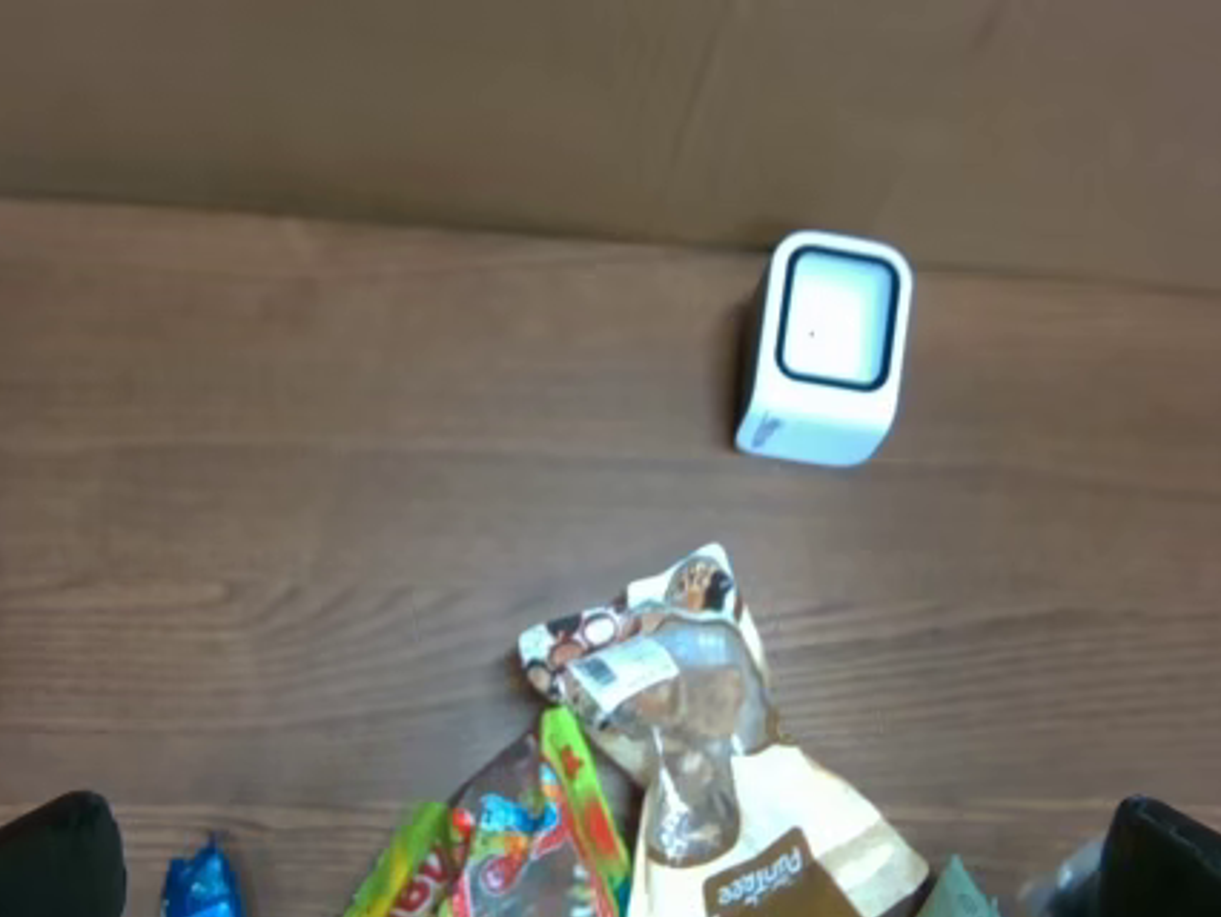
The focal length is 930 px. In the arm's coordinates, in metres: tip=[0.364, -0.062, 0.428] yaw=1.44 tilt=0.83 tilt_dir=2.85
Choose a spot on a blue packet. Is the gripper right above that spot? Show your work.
Blue packet: at (204, 915)
Going straight down, the gripper lands at: (462, 866)
Error right in the image ≈ -0.118 m
Error up in the image ≈ -0.024 m
Image right, in the arm's axes = (cos(yaw), sin(yaw)) = (cos(1.44), sin(1.44)) = (0.130, 0.991)
Image up, in the arm's axes = (-sin(yaw), cos(yaw)) = (-0.991, 0.130)
Move = error right × image right + error up × image up = -0.118 × (0.130, 0.991) + (-0.024) × (-0.991, 0.130) = (0.008, -0.120) m
Target = tip + move = (0.364, -0.062) + (0.008, -0.120) = (0.372, -0.182) m
Distance to move = √(0.008² + (-0.120)²) = 0.120 m
Lined up (within 0.02 m)? 0.120 ≥ 0.02, so no
